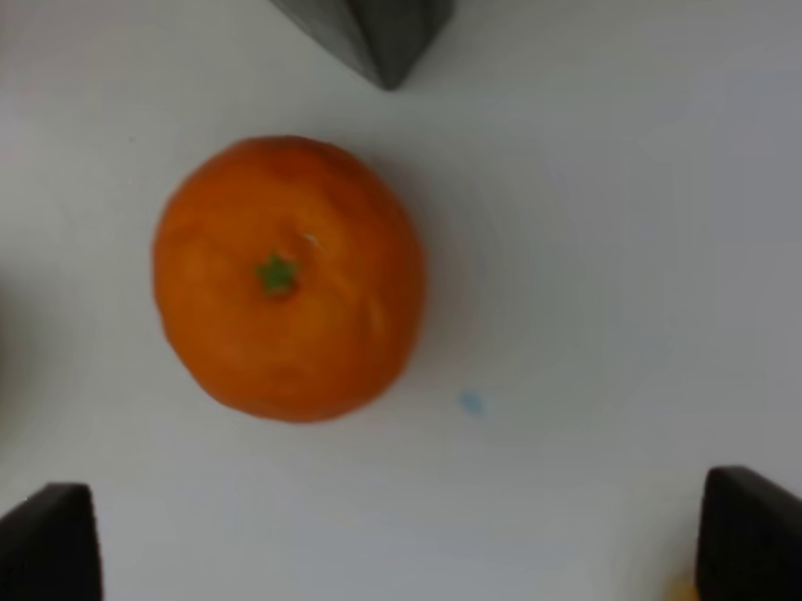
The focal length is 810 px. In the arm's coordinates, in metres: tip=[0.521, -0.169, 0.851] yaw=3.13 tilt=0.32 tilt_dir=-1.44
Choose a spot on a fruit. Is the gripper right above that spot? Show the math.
Fruit: at (288, 265)
Where the gripper would land: (403, 383)
Offset right in the image ≈ -0.026 m
Offset up in the image ≈ 0.037 m
Image right, in the arm's axes = (cos(yaw), sin(yaw)) = (cos(3.13), sin(3.13)) = (-1.000, 0.012)
Image up, in the arm's axes = (-sin(yaw), cos(yaw)) = (-0.012, -1.000)
Move = offset right * image right + offset up * image up = -0.026 * (-1.000, 0.012) + 0.037 * (-0.012, -1.000) = (0.026, -0.037) m
New position = tip + move = (0.521, -0.169) + (0.026, -0.037) = (0.547, -0.206) m
Distance to move = sqrt(0.026^2 + (-0.037)^2) = 0.045 m
Lined up (within 0.02 m)? 0.045 >= 0.02, so no
